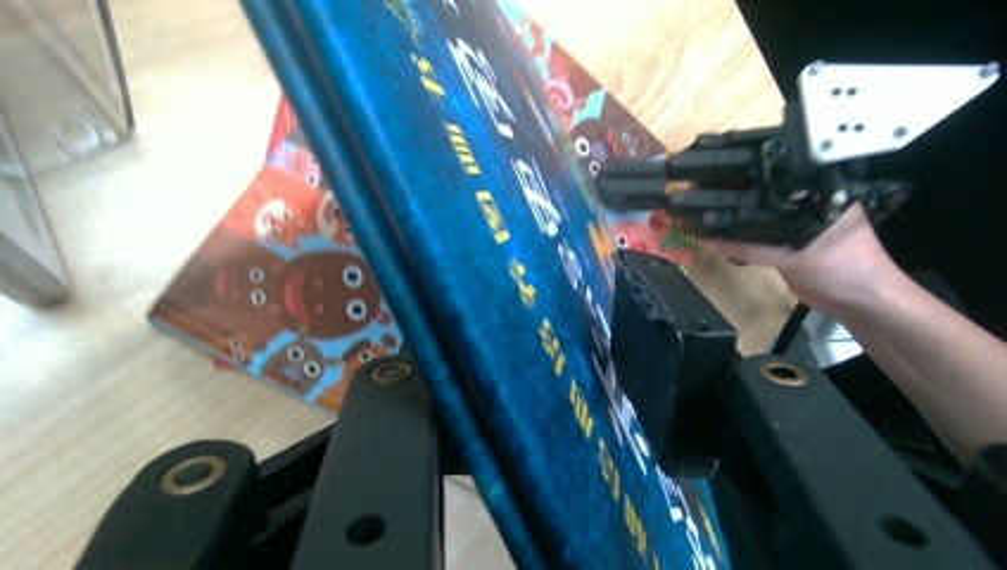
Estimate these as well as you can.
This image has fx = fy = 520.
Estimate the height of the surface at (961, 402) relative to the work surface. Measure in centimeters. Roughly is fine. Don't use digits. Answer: Thirteen centimetres
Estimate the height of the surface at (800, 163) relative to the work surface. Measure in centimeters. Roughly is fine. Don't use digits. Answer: Thirteen centimetres
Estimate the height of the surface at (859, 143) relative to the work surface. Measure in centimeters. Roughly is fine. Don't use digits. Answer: Sixteen centimetres
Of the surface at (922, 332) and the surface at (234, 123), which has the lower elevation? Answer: The surface at (234, 123)
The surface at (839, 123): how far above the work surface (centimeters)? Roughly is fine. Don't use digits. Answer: Fifteen centimetres
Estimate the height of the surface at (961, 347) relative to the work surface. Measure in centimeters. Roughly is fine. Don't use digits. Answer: Fourteen centimetres
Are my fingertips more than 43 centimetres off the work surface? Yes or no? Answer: No
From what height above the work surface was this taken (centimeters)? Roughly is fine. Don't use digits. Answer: Twenty-seven centimetres
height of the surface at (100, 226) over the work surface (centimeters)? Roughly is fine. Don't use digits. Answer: Zero centimetres
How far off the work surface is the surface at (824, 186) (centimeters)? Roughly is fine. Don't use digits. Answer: Thirteen centimetres
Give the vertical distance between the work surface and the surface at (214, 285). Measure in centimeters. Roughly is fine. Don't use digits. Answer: Two centimetres
